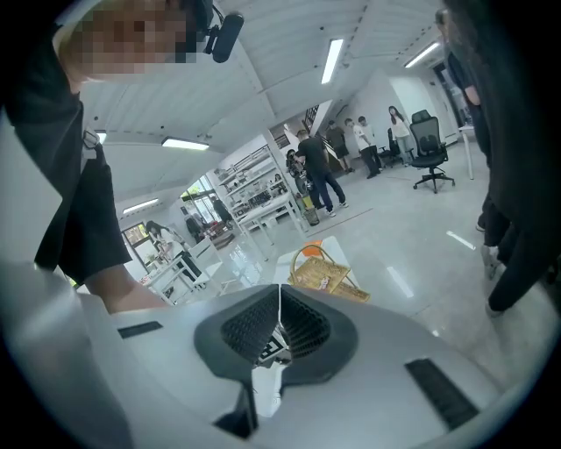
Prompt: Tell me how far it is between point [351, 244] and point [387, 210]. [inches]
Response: The distance is about 31.3 in.

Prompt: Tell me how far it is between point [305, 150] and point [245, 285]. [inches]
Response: The distance is about 89.7 in.

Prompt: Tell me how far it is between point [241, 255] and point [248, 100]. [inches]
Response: The distance is about 126.1 in.

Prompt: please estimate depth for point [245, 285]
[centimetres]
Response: 168.9 cm.

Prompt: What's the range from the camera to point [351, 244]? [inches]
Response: The camera is 55.8 in from point [351, 244].

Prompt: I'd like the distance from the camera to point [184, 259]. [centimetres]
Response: Approximately 225.9 cm.

